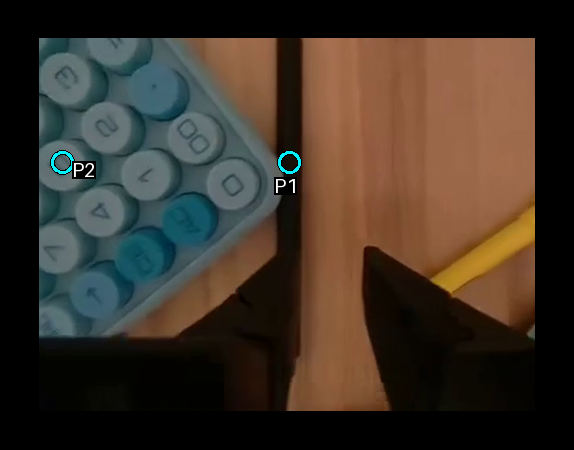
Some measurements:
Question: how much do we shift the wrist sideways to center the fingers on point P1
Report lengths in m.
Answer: 0.015 m left

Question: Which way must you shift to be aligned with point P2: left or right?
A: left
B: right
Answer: A: left

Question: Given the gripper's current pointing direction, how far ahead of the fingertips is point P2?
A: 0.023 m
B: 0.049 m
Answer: A: 0.023 m

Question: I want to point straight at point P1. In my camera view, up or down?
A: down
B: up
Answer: B: up

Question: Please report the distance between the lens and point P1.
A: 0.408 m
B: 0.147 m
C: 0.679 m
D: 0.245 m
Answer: B: 0.147 m

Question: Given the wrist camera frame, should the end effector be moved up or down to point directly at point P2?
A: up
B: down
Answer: A: up

